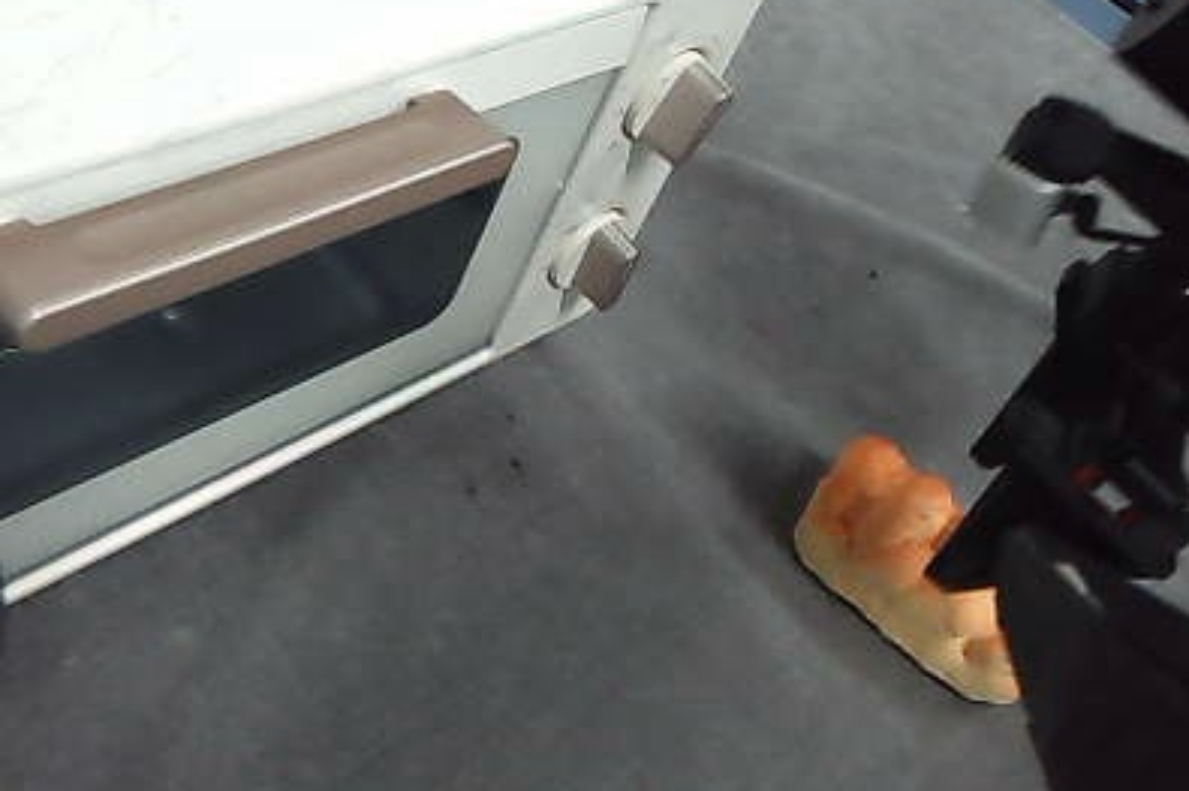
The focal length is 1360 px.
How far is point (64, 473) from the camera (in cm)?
37.4
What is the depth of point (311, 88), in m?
0.320
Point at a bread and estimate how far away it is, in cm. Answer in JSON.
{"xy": [880, 515], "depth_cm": 51.3}
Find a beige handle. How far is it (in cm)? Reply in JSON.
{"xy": [64, 278], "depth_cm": 27.3}
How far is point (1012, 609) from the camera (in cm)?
11.4
